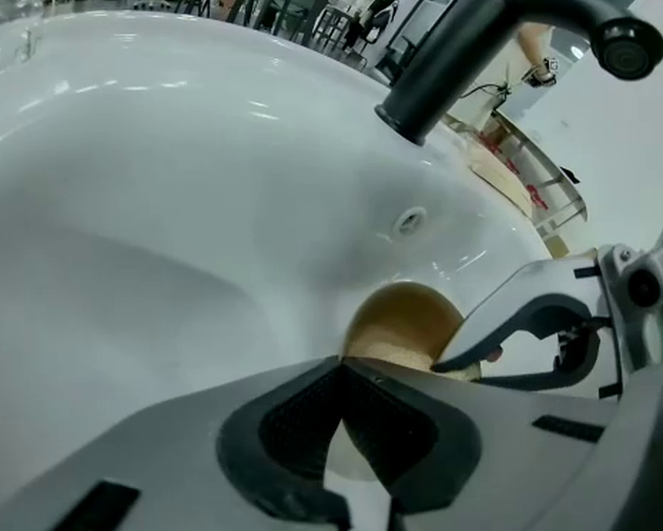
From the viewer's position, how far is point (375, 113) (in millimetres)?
124

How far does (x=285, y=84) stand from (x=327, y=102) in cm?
2.5

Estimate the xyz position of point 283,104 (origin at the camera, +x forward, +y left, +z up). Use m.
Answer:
(0.090, 0.025, 0.080)

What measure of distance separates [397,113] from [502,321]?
142 millimetres

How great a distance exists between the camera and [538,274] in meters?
0.088

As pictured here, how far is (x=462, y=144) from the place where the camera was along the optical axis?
0.201 meters

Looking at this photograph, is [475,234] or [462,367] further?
[475,234]

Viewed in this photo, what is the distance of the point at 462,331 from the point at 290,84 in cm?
16.5

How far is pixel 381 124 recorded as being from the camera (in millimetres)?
124

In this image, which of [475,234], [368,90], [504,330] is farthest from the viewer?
[475,234]

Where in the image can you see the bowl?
(408, 321)

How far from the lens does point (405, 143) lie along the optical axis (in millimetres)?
130

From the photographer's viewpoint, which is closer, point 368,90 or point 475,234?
point 368,90

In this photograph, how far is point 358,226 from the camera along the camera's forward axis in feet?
0.424

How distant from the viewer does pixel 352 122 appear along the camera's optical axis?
11.3cm

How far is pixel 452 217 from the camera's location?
0.163 m

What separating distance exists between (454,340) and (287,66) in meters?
0.184

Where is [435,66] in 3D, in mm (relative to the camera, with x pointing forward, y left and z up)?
(91, -62, 120)
